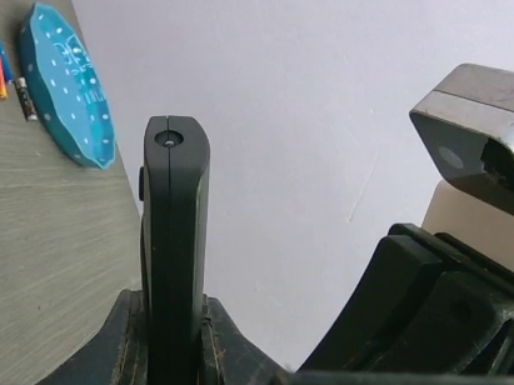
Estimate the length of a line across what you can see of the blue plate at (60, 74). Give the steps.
Real size ≈ 18.3 cm
Edges: (34, 5), (94, 167)
Size in pixels = √((94 − 34)² + (167 − 5)²) = 173 px
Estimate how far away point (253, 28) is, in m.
0.74
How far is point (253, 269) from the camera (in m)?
0.78
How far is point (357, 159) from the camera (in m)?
0.74
